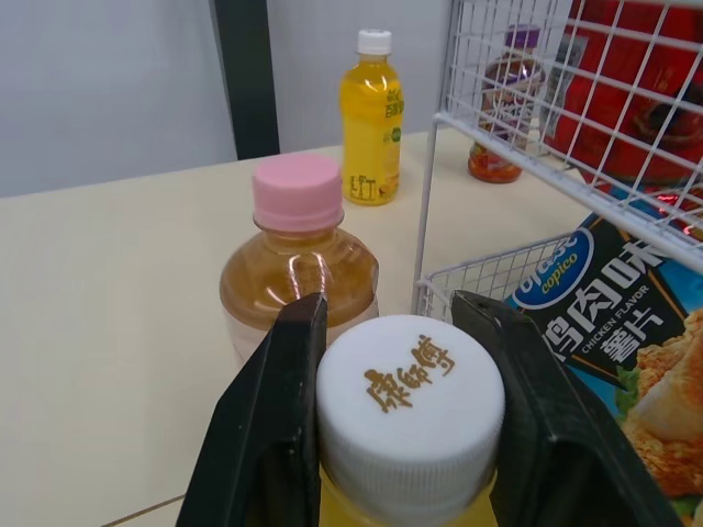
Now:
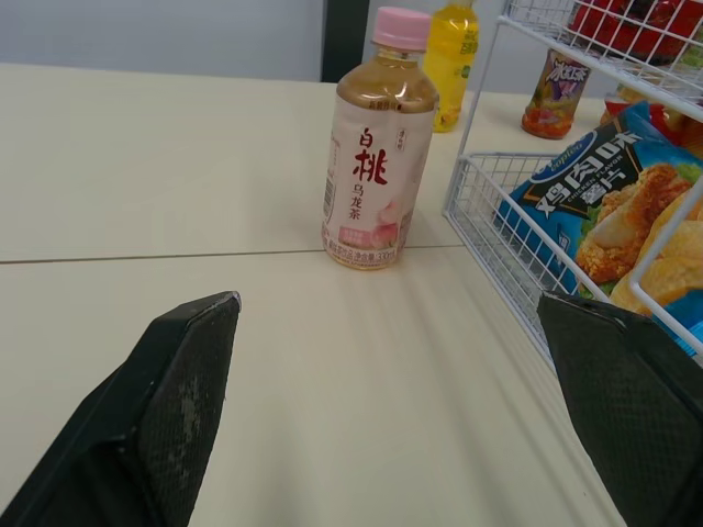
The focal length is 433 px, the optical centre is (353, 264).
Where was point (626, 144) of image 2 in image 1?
[647, 266]
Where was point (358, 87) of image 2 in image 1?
[248, 290]
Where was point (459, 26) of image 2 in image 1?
[378, 88]
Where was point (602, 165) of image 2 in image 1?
[620, 298]
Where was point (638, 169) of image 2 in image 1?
[681, 312]
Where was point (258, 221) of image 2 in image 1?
[164, 437]
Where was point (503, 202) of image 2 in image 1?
hidden
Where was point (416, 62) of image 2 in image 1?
[331, 231]
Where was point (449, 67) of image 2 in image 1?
[376, 135]
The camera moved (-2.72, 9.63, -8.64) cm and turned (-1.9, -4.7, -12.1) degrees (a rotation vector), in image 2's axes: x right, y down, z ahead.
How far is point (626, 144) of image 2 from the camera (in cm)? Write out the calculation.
Same point in image 1: (647, 266)
Lens distortion: small
Without the rotation = (647, 266) rotated by (1.9, 4.7, 12.1) degrees = (695, 321)
Disparity in y = 321 - 144 = 177 px
Pixels from centre = 321 - 264 = 57 px
Depth = (focal length × move down - pixels from centre × move ahead) / disparity = (433 × 9.63 - 57 × (-8.64)) / 177 = (4169.79 - (-492.48)) / 177 = 4662.27 / 177 = 26.3 cm
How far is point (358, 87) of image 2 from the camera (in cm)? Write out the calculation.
Same point in image 1: (248, 290)
Lens distortion: small
Without the rotation = (248, 290) rotated by (1.9, 4.7, 12.1) degrees = (283, 257)
Disparity in y = 257 - 87 = 170 px
Pixels from centre = 257 - 264 = -7 px
Depth = (focal length × move down - pixels from centre × move ahead) / disparity = (433 × 9.63 - (-7) × (-8.64)) / 170 = (4169.79 - 60.48) / 170 = 4109.31 / 170 = 24.2 cm
